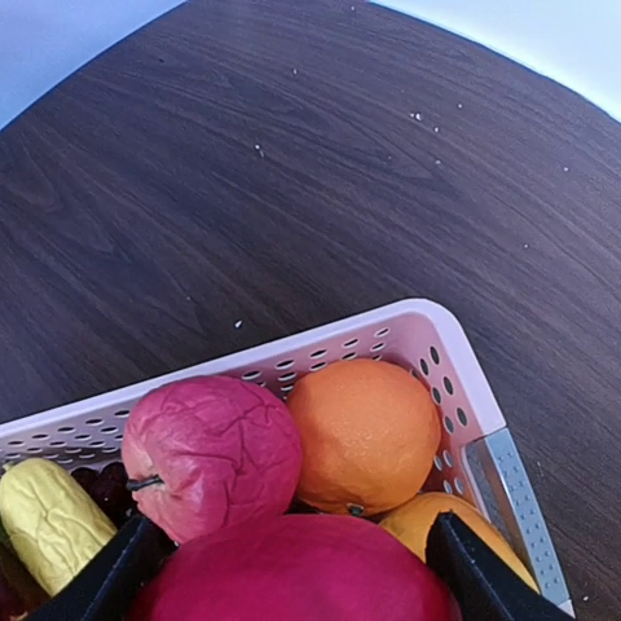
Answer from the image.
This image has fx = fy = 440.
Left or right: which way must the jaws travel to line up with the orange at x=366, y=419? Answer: right
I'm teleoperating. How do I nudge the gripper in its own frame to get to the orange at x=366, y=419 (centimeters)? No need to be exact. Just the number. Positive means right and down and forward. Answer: [3, 2, 7]
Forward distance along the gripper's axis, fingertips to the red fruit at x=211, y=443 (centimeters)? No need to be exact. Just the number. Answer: 4
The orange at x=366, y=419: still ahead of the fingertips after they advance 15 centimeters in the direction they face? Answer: no
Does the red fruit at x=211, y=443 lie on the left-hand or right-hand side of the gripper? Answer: left
